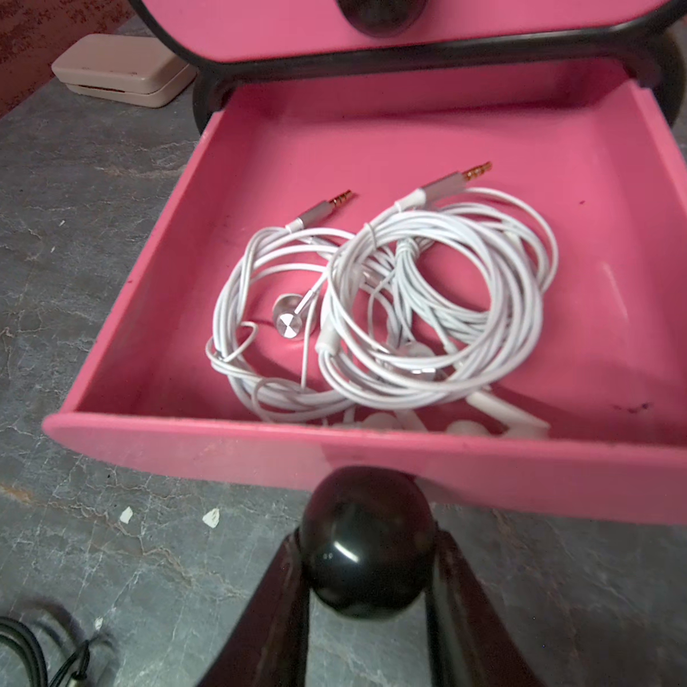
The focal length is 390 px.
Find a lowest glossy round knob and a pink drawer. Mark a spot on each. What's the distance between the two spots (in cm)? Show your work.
Lowest glossy round knob: pixel (360, 583), depth ≈ 7.5 cm
Pink drawer: pixel (662, 299), depth ≈ 11.3 cm
Difference across the image ≈ 10.5 cm
Depth difference = 11.3 − 7.5 = 3.8 cm
Distance = √(difference across the image² + depth difference²) = √(10.5² + 3.8²) = 11.2 cm
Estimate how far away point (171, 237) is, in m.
0.139
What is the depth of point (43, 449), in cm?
22.9
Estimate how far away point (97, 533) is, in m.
0.200
